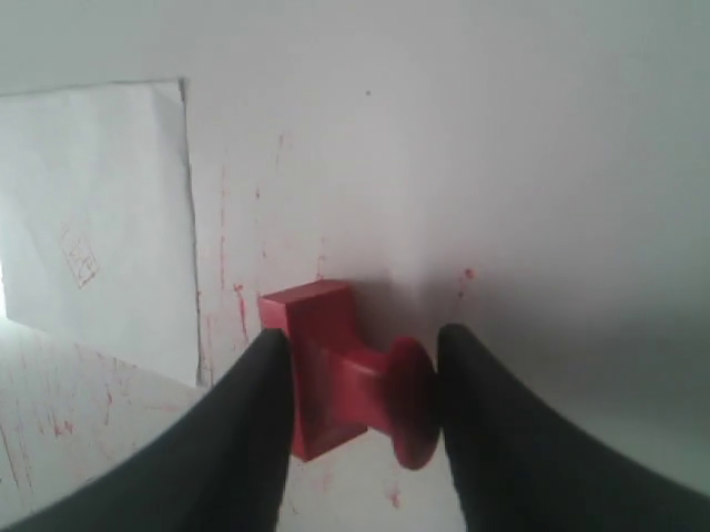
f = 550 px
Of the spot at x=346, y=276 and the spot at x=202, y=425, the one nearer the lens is the spot at x=202, y=425.
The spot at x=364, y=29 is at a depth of 14.0 centimetres.
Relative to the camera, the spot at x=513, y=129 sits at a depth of 12.3 centimetres.
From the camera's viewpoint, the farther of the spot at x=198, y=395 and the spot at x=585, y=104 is the spot at x=198, y=395.
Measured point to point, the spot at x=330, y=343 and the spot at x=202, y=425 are 5.0 centimetres apart.
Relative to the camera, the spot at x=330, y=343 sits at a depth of 13.0 centimetres.
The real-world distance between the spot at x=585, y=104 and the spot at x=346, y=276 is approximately 7.2 centimetres.
